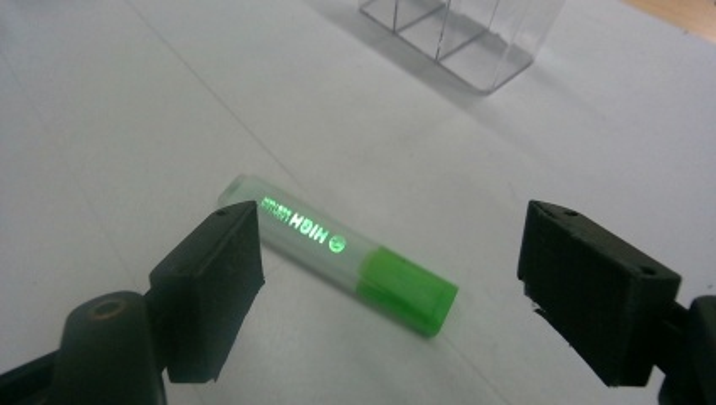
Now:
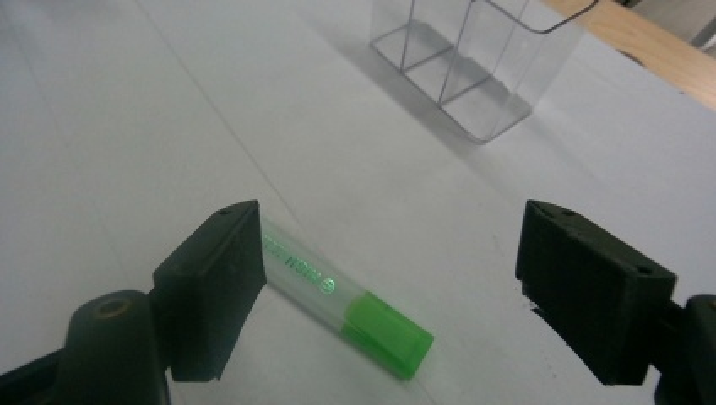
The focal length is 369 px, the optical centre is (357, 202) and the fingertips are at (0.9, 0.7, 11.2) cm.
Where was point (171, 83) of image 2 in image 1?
[155, 60]
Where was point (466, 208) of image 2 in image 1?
[476, 158]
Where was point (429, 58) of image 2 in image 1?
[422, 17]
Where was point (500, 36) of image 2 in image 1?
out of view
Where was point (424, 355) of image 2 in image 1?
[449, 308]
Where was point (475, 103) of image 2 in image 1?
[474, 57]
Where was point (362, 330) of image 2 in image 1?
[380, 286]
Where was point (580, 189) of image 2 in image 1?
[592, 132]
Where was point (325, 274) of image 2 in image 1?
[333, 231]
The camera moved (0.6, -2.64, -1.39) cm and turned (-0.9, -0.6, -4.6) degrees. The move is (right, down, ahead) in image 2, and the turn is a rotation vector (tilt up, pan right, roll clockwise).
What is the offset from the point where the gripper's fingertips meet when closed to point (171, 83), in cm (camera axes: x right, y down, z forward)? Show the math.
Match in image 1: (155, 60)
Lens distortion: small
With the camera's turn undone = (155, 60) rotated by (0.9, 0.6, 4.6) degrees = (171, 38)
Shift in y = 38 - 83 = -45 px
Pixels from centre = 38 - 202 = -164 px
Depth = (focal length * move down - pixels from centre * move ahead) / shift = (369 * (-2.64) - (-164) * (-1.39)) / (-45) = (-974.16 - 227.96) / (-45) = -1202.12 / (-45) = 26.7 cm
Right of the camera: about -13.6 cm
Down from the camera: about -8.7 cm
Offset = (right, down, depth) - fingertips = (-13.6, -8.7, 26.7) - (0.9, 0.7, 11.2) = (-14.5, -9.4, 15.5) cm
If I closed now, would that point be between the fingertips? no
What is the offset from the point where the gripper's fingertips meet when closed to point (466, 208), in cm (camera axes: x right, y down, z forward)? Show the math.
Match in image 1: (476, 158)
Lens distortion: small
With the camera's turn undone = (476, 158) rotated by (0.9, 0.6, 4.6) degrees = (484, 162)
Shift in y = 162 - 208 = -46 px
Pixels from centre = 162 - 202 = -40 px
Depth = (focal length * move down - pixels from centre * move ahead) / shift = (369 * (-2.64) - (-40) * (-1.39)) / (-46) = (-974.16 - 55.6) / (-46) = -1029.76 / (-46) = 22.4 cm
Right of the camera = (x - centre x) * depth / focal length = (466 - 357) * 22.4 / 369 = 6.6 cm
Down from the camera = (y - centre y) * depth / focal length = (208 - 202) * 22.4 / 369 = 0.4 cm
Offset = (right, down, depth) - fingertips = (6.6, 0.4, 22.4) - (0.9, 0.7, 11.2) = (5.7, -0.3, 11.2) cm
If I closed now, would that point be between the fingertips? no
